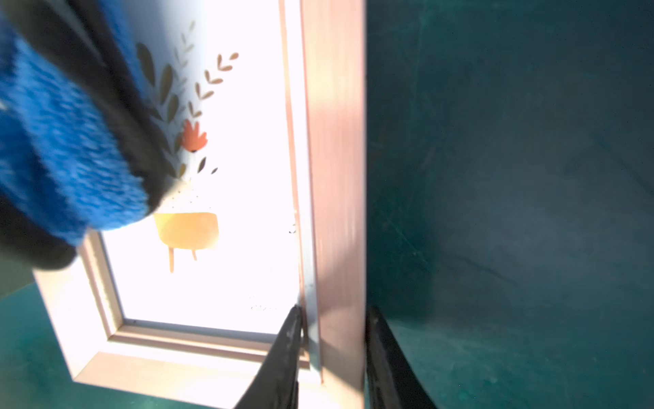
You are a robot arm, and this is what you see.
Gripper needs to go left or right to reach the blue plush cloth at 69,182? Left
